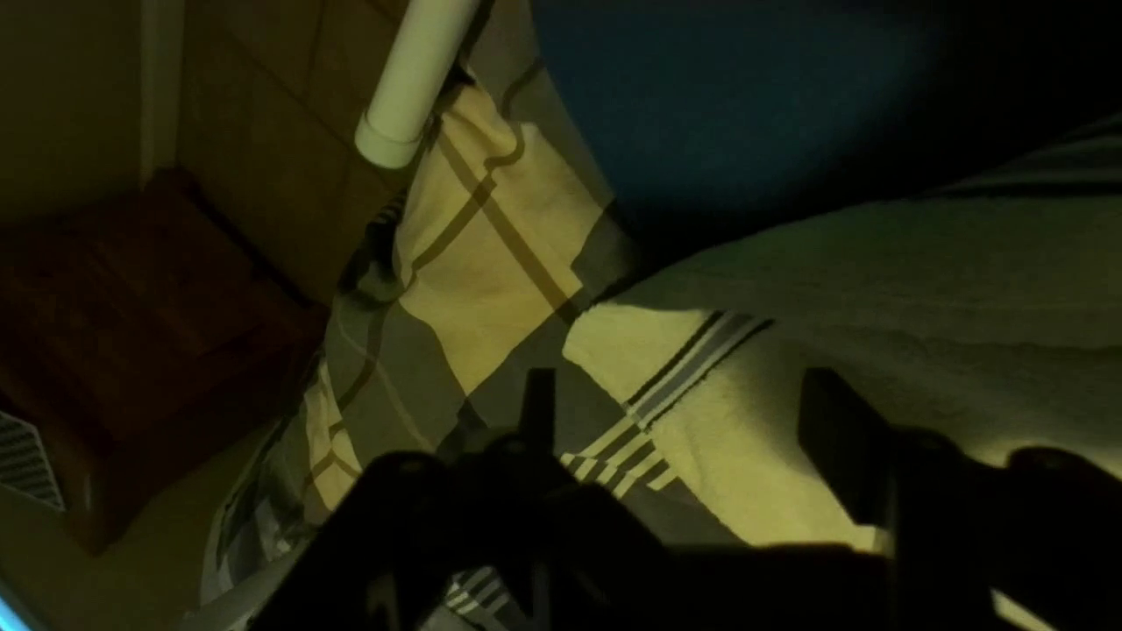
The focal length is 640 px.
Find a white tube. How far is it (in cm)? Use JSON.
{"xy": [383, 137], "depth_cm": 33.8}
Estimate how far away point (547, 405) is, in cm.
14.3
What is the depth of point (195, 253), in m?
1.627
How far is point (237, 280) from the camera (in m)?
1.629
